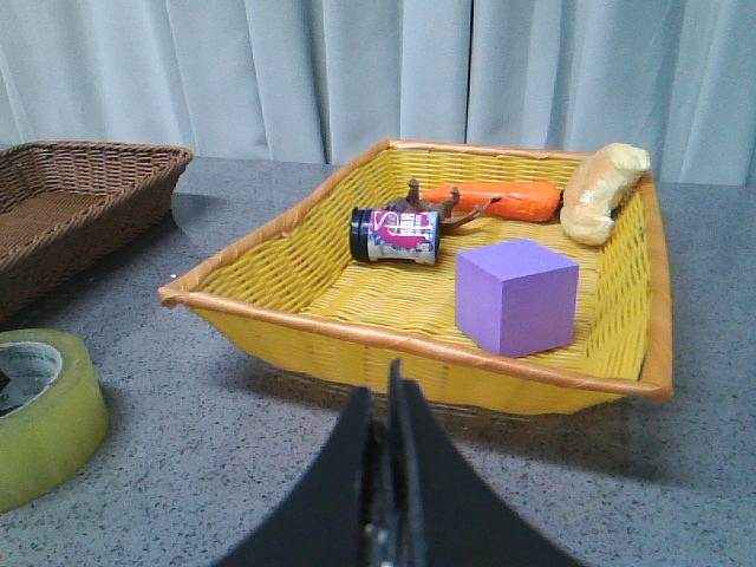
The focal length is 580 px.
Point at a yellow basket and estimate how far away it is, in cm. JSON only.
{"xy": [311, 288], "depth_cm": 47.9}
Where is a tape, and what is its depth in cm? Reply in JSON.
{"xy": [53, 412], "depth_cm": 32.0}
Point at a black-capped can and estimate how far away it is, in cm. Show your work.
Location: (384, 235)
Edges: (351, 234), (440, 238)
Size in pixels = √((440 - 351)² + (238 - 234)²) = 89 px
True size ≈ 7.8 cm
Distance from the camera = focal length · true size / size in pixels = 580 · 7.8 / 89 = 50.8 cm
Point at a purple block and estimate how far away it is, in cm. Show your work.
Location: (515, 286)
Edges: (456, 298), (575, 298)
Size in pixels = 575 - 456 = 119 px
True size ≈ 8.1 cm
Distance from the camera = focal length · true size / size in pixels = 580 · 8.1 / 119 = 39.5 cm
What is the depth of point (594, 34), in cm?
66.6
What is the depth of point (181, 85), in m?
0.82
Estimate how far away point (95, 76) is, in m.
0.86
